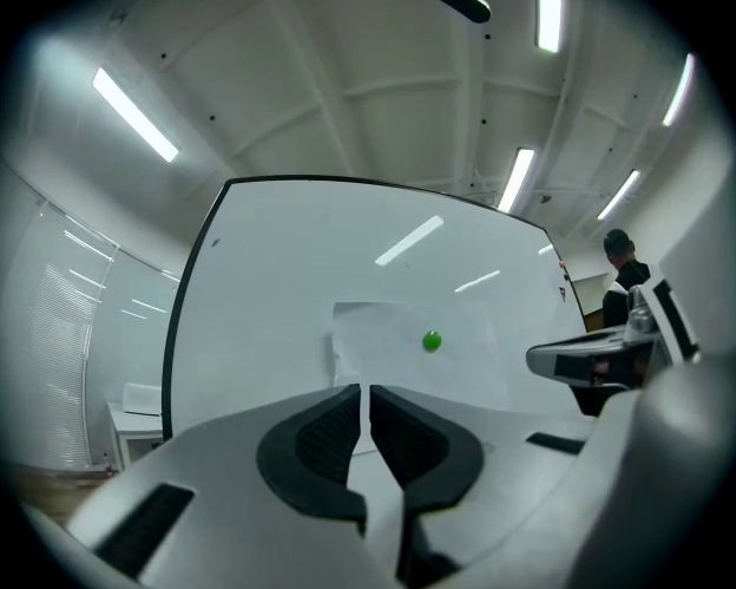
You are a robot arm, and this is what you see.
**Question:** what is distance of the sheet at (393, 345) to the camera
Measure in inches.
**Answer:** 10.6 inches

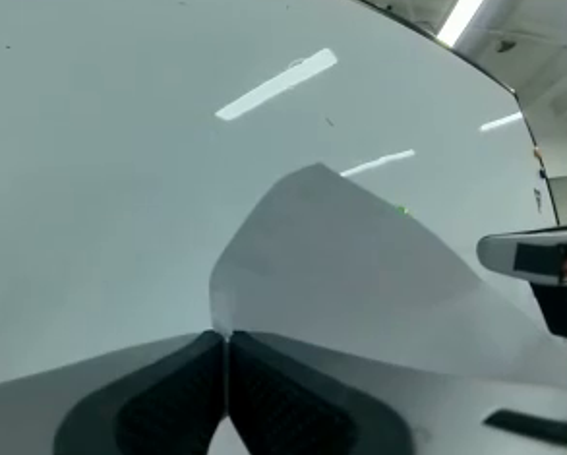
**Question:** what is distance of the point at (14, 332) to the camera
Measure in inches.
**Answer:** 5.1 inches

